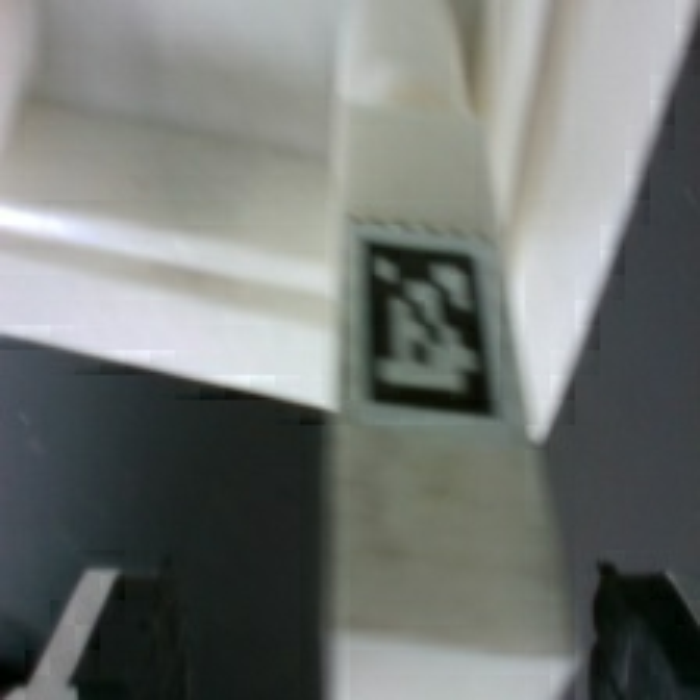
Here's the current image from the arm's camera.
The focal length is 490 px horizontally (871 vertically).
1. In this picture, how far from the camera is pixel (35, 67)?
~13.6 centimeters.
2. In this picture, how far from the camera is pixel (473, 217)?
~8.8 centimeters.
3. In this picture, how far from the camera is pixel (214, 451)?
~22.1 centimeters.
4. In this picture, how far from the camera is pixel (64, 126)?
~13.9 centimeters.
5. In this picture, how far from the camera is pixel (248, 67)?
~13.7 centimeters.
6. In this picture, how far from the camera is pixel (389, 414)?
~7.1 centimeters.
